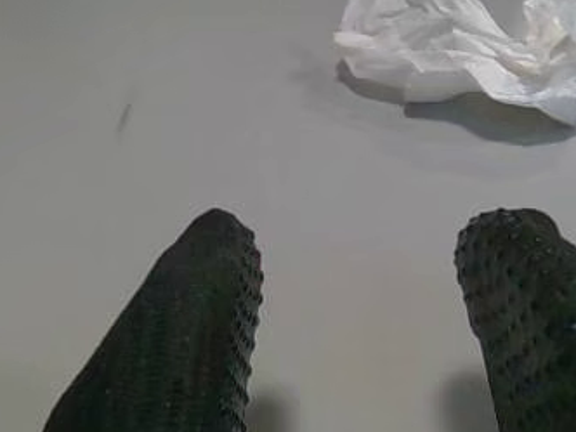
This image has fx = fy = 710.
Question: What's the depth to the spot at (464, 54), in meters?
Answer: It's roughly 0.200 m from the lens.

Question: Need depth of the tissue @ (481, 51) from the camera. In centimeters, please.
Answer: Approximately 20.0 cm.

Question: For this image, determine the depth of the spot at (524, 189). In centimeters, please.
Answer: I'd estimate 18.0 cm.

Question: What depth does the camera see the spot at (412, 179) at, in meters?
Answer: Somewhere near 0.189 m.

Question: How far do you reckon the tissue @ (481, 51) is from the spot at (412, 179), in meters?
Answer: Just about 0.045 m.

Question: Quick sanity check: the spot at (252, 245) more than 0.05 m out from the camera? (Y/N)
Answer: Y.

